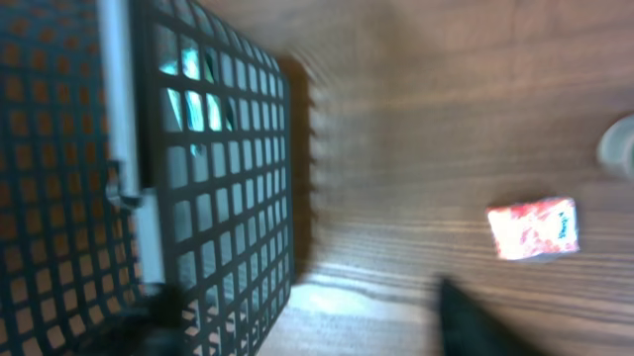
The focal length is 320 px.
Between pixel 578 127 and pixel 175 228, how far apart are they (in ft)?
1.25

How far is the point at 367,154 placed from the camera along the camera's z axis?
1.328ft

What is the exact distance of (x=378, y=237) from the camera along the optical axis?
41.5 cm

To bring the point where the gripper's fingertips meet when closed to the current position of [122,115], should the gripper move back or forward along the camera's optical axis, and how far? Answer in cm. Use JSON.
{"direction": "forward", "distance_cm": 6.5}

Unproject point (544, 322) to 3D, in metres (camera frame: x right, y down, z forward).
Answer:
(0.256, 0.163, 0.359)

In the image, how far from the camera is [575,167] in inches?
12.81

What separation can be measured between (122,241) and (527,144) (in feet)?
1.73

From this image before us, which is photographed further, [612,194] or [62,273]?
[62,273]

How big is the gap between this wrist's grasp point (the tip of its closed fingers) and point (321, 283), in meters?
0.38

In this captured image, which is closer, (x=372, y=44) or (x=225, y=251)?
(x=225, y=251)

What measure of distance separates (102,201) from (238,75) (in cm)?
28.1

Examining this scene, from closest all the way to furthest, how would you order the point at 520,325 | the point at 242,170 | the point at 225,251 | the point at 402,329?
the point at 225,251
the point at 242,170
the point at 520,325
the point at 402,329

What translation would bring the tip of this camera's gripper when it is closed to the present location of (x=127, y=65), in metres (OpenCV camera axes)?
(-0.094, -0.090, 0.063)

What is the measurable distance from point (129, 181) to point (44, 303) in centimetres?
33.0

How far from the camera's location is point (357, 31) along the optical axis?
1.267 ft

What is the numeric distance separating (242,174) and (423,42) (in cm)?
25.1

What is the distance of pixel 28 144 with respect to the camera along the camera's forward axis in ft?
1.13

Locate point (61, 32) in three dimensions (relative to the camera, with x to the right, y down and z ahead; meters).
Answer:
(-0.271, -0.156, 0.336)

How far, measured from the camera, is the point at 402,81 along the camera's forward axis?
0.38m

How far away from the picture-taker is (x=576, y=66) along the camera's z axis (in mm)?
313

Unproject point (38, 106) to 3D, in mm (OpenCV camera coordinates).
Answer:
(-308, -80, 350)

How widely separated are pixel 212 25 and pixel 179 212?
0.15m

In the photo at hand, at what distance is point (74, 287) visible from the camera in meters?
0.40

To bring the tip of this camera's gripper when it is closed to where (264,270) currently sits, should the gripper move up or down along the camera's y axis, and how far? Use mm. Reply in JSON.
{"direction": "down", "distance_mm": 64}

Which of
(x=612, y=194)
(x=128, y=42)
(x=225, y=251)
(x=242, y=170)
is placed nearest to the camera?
(x=128, y=42)

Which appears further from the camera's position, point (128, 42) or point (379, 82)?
point (379, 82)

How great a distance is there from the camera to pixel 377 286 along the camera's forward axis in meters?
0.43
